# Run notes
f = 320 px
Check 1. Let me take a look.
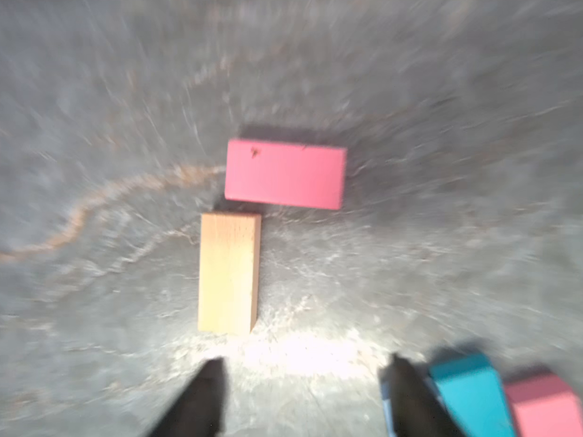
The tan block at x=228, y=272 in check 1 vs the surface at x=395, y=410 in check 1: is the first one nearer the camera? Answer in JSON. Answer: {"value": false}
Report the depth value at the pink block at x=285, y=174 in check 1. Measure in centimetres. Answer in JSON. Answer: {"value_cm": 16.0}
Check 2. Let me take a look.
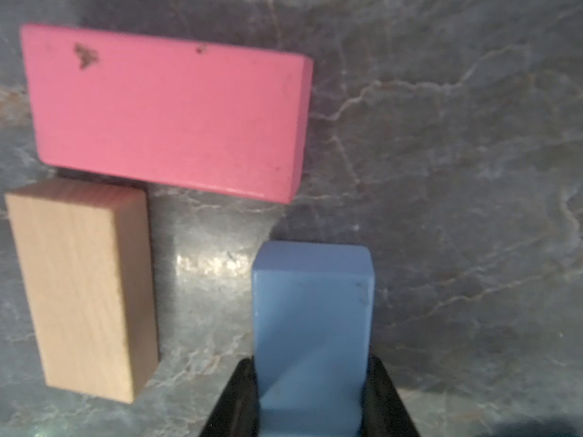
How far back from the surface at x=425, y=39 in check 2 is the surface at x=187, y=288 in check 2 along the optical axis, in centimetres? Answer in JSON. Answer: {"value_cm": 3.4}
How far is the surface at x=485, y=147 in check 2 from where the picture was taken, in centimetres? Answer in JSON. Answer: {"value_cm": 7.2}
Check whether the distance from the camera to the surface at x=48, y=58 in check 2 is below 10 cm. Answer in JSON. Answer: {"value": true}
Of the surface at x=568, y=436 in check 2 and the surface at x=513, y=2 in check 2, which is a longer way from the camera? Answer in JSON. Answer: {"value": "surface at x=568, y=436 in check 2"}
